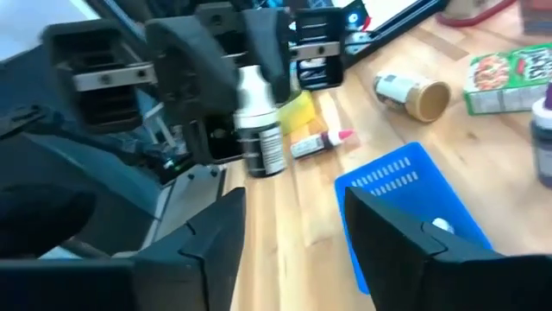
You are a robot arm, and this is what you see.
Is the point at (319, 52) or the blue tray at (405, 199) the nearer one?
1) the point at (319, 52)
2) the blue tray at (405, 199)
1) the point at (319, 52)

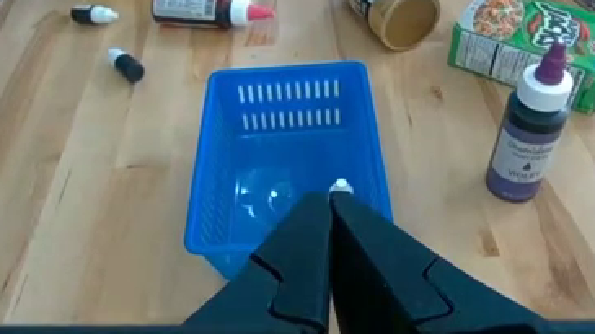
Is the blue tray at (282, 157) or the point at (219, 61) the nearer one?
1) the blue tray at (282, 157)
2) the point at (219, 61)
1) the blue tray at (282, 157)

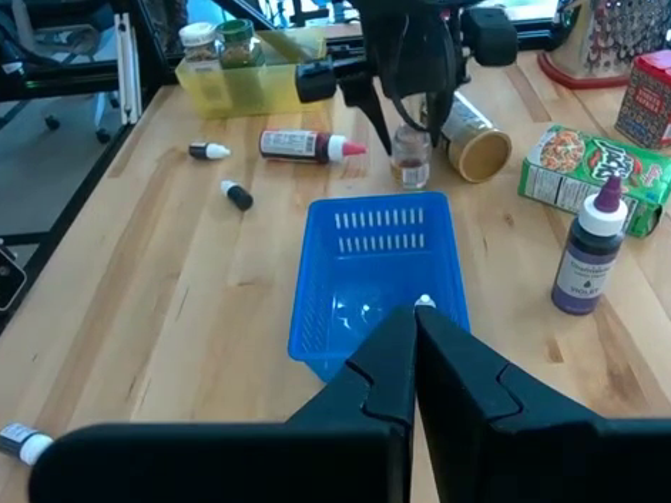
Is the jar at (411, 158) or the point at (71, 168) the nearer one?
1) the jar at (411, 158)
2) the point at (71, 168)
1) the jar at (411, 158)

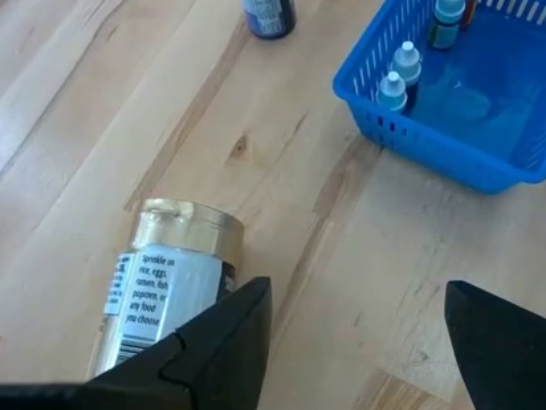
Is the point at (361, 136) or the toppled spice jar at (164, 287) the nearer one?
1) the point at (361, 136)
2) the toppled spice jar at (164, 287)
2) the toppled spice jar at (164, 287)

